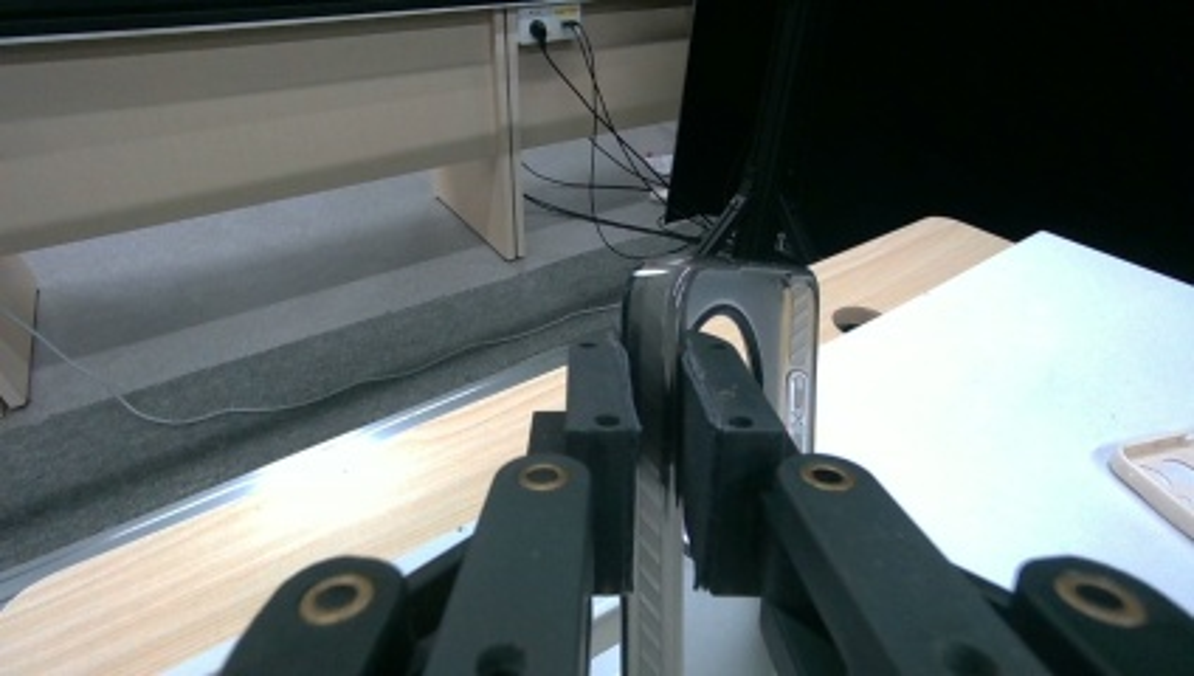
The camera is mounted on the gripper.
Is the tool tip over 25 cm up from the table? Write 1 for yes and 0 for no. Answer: 0
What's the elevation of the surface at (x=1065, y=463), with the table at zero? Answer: 0.0 cm
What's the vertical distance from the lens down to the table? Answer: 26.4 cm
